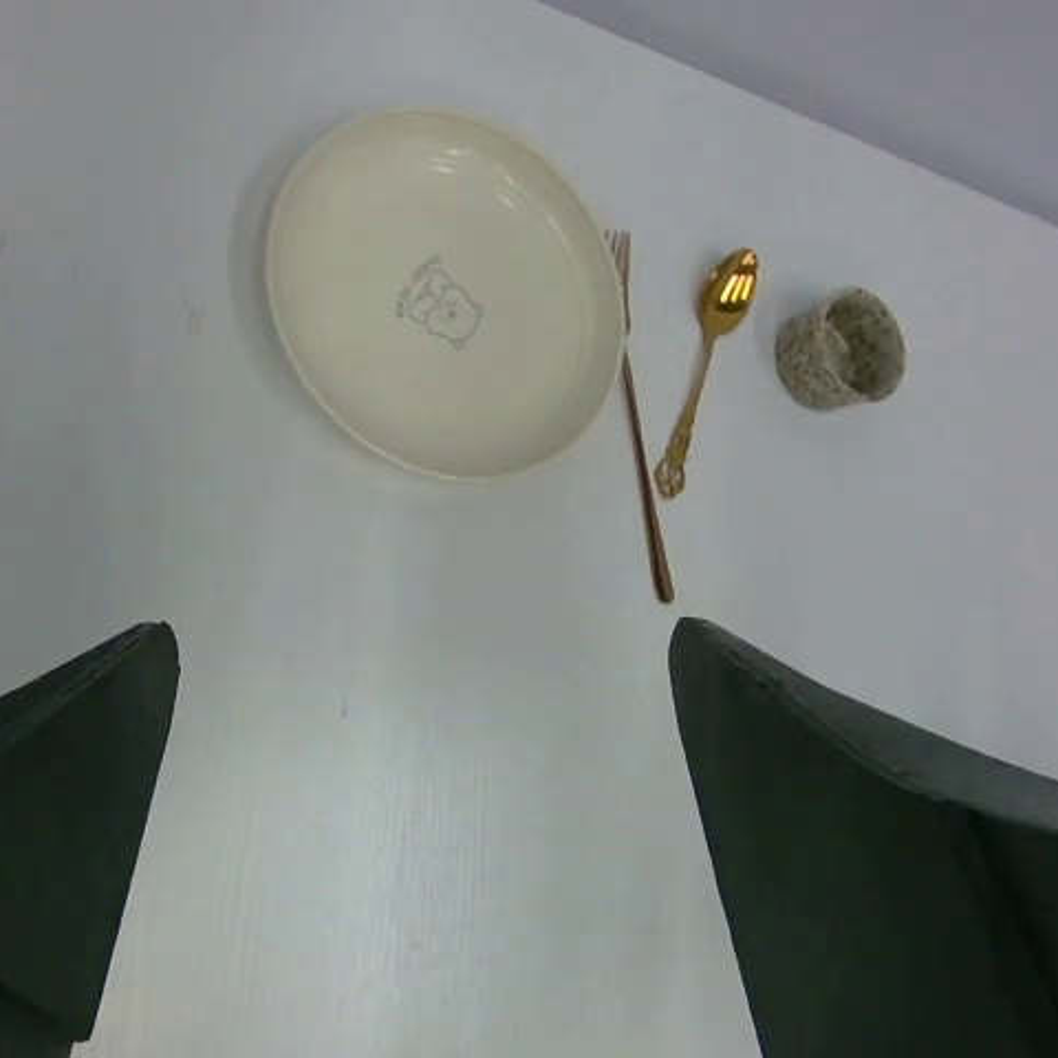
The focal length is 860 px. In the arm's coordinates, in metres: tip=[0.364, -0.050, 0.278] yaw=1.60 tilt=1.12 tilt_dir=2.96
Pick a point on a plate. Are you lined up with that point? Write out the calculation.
Plate: pixel (444, 285)
Going straight down, the gripper lands at: (200, 683)
Offset right in the picture ≈ 0.117 m
Offset up in the picture ≈ 0.210 m
Picture right, in the arm's axes = (cos(yaw), sin(yaw)) = (cos(1.60), sin(1.60)) = (-0.029, 1.000)
Picture up, in the arm's axes = (-sin(yaw), cos(yaw)) = (-1.000, -0.029)
Move = offset right × picture right + offset up × picture up = 0.117 × (-0.029, 1.000) + 0.210 × (-1.000, -0.029) = (-0.213, 0.111) m
Goal = tip + move = (0.364, -0.050) + (-0.213, 0.111) = (0.151, 0.061) m
Length of the move = √((-0.213)² + 0.111²) = 0.240 m
Lined up (within 0.02 m)? 0.240 ≥ 0.02, so no
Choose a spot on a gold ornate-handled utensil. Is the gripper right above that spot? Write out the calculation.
Gold ornate-handled utensil: pixel (728, 292)
Going straight down, the gripper lands at: (200, 683)
Offset right in the picture ≈ 0.293 m
Offset up in the picture ≈ 0.230 m
Picture right, in the arm's axes = (cos(yaw), sin(yaw)) = (cos(1.60), sin(1.60)) = (-0.029, 1.000)
Picture up, in the arm's axes = (-sin(yaw), cos(yaw)) = (-1.000, -0.029)
Move = offset right × picture right + offset up × picture up = 0.293 × (-0.029, 1.000) + 0.230 × (-1.000, -0.029) = (-0.238, 0.286) m
Goal = tip + move = (0.364, -0.050) + (-0.238, 0.286) = (0.126, 0.236) m
Length of the move = √((-0.238)² + 0.286²) = 0.372 m
Lined up (within 0.02 m)? 0.372 ≥ 0.02, so no
